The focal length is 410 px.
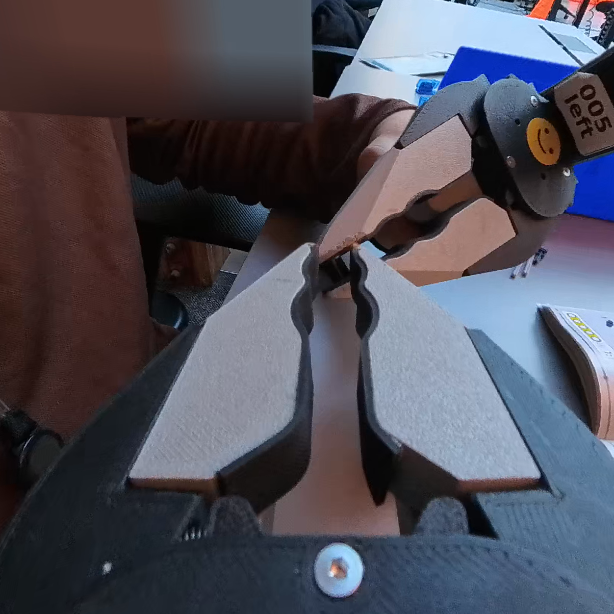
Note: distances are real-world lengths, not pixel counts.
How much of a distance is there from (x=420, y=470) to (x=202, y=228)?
41.8cm

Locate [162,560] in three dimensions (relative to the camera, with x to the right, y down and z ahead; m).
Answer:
(-0.017, 0.031, 0.054)

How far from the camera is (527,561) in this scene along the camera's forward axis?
0.050m

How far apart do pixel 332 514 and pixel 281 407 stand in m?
0.161

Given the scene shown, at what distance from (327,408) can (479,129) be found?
0.577 ft

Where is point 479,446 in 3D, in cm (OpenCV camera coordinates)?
(2.9, 2.4, 6.8)

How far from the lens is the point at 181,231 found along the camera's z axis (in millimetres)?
453

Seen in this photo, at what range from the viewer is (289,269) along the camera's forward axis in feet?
0.386

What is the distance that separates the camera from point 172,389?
0.082 meters

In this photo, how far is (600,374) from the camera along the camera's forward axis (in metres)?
0.251

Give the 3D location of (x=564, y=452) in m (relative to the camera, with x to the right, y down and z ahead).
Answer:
(0.043, 0.024, 0.067)

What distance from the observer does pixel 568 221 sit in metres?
0.425

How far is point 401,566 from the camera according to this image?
0.167 ft

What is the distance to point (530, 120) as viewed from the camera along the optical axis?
197 mm

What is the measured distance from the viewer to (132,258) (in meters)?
0.298
